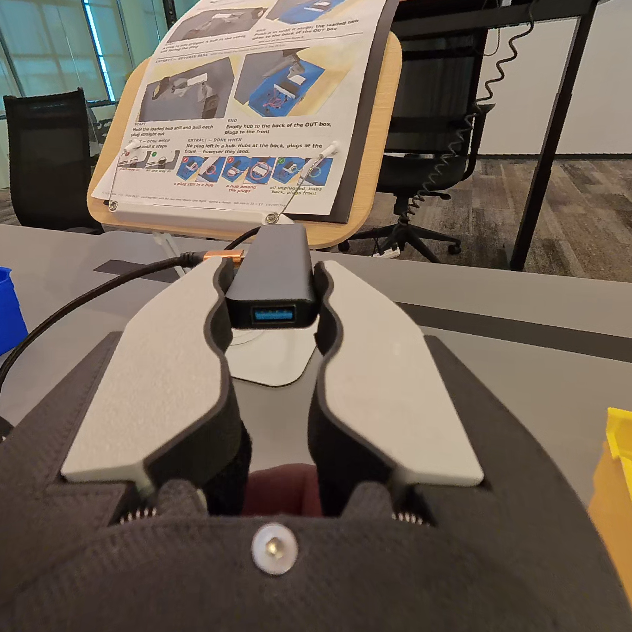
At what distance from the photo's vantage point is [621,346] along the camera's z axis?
450 millimetres

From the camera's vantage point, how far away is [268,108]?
366mm

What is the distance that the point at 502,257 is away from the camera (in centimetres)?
219.4

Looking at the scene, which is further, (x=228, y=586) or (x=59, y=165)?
(x=59, y=165)

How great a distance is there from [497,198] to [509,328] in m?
2.98

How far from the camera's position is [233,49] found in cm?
39.8

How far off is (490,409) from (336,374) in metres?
0.03

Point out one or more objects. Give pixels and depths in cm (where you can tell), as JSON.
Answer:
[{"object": "dark grey hub", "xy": [273, 272], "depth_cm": 12.6}, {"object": "orange plug", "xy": [231, 254]}, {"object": "blue port", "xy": [273, 315], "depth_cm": 11.0}, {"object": "instruction sheet", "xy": [252, 89], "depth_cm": 37.7}]

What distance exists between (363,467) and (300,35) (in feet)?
1.47

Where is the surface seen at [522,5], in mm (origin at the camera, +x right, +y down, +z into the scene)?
(662, -1020, 1246)

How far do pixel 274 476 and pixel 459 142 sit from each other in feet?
6.85

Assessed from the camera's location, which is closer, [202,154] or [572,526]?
[572,526]

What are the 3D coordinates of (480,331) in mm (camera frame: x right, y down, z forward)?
(191, 15, 475)

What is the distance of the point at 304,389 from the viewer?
397 millimetres

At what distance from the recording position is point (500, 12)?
1266 millimetres

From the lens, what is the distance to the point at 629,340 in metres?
0.46

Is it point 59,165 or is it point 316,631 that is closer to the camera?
point 316,631

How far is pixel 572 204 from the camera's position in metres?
2.87
